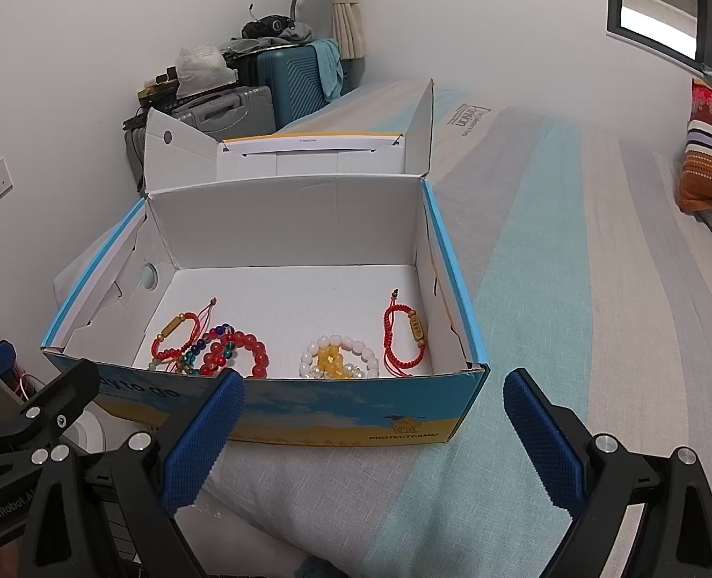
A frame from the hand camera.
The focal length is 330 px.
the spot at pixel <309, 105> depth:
107 cm.
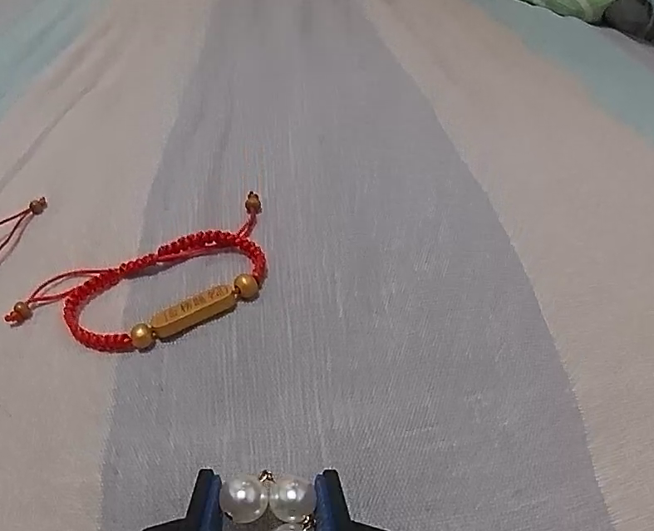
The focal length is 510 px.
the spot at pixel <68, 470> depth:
13 cm.
